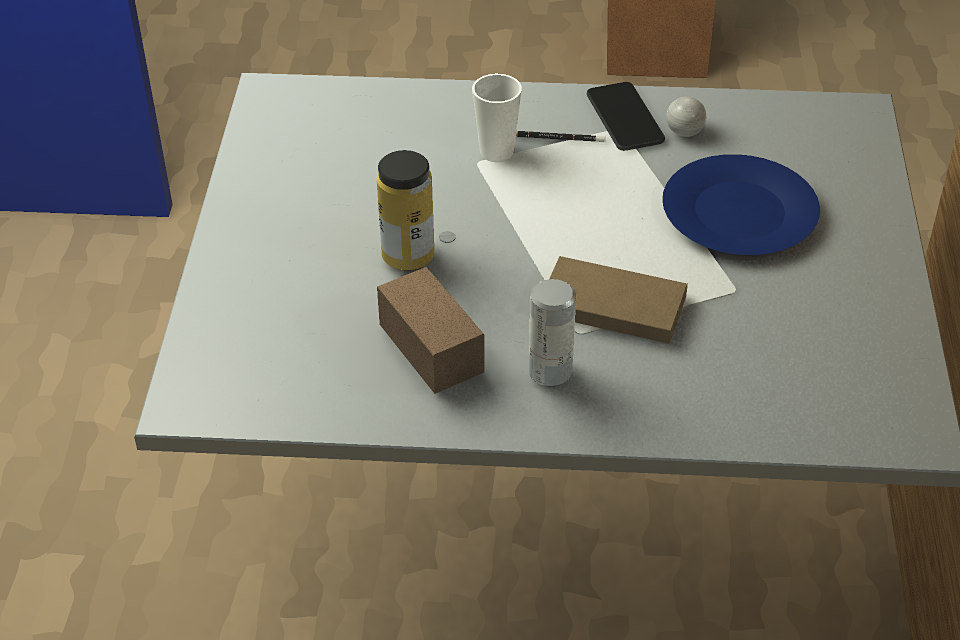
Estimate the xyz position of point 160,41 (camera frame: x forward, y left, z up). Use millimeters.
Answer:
(3784, 765, 667)

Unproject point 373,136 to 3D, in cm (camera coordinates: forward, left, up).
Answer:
(225.8, 15.2, 26.2)

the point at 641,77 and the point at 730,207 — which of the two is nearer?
the point at 730,207

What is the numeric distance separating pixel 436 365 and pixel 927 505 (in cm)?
99.4

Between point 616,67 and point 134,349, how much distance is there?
1322 mm

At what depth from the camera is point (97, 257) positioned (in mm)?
3228

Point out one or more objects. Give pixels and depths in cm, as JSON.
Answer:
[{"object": "ball", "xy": [686, 116], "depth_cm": 221.1}, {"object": "plate", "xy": [741, 204], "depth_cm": 213.5}]

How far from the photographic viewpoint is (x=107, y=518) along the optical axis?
274.1 cm

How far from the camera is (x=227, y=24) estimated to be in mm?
3834

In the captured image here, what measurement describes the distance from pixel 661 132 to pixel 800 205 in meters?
0.24

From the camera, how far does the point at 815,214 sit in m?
2.10

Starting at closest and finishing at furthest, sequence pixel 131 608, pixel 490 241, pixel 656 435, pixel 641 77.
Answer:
pixel 656 435
pixel 490 241
pixel 131 608
pixel 641 77

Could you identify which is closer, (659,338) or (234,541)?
(659,338)

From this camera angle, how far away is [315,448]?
72.67 inches

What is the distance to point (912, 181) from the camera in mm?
3386

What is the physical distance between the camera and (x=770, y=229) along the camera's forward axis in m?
2.10

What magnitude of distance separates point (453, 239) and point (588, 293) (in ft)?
0.71

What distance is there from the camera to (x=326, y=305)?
200.7 centimetres
